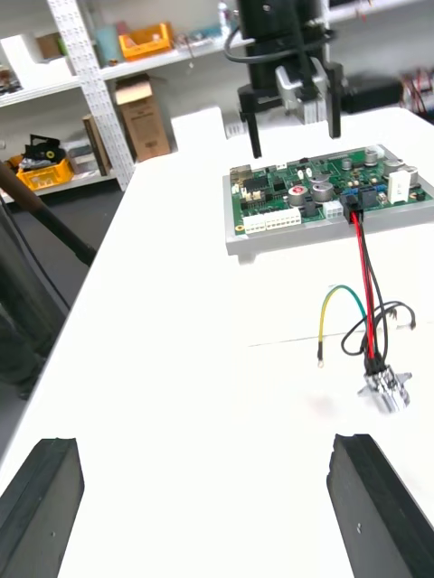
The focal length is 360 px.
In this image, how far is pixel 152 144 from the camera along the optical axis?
8.529ft

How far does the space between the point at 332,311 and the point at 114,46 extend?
2572 mm

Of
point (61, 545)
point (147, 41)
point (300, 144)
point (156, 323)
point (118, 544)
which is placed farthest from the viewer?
point (147, 41)

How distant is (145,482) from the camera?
331 millimetres

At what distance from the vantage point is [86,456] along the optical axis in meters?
0.363

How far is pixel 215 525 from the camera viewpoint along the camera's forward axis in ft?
0.958

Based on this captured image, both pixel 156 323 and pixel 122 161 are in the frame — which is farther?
pixel 122 161

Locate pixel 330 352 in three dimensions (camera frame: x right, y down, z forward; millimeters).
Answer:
(133, 74, 403)

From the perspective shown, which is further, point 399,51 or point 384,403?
point 399,51

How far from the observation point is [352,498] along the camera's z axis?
0.087 m

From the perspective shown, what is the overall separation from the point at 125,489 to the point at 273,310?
0.266m

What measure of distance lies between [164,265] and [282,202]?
28.7cm

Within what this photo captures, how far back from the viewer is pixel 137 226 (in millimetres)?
757

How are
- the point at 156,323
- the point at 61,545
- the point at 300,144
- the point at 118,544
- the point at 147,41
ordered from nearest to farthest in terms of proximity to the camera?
the point at 61,545 < the point at 118,544 < the point at 156,323 < the point at 300,144 < the point at 147,41

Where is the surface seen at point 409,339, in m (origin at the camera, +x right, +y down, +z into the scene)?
(0.218, 0.058, 0.394)

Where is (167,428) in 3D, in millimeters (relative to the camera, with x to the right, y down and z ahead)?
(-48, 148, 370)

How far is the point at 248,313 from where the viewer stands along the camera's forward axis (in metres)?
0.474

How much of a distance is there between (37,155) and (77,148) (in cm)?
30.1

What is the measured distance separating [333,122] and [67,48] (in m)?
2.439

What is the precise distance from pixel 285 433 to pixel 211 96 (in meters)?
2.813

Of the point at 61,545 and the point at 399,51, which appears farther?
the point at 399,51

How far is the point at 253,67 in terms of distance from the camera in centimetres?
37.3

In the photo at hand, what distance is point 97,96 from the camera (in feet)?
7.723
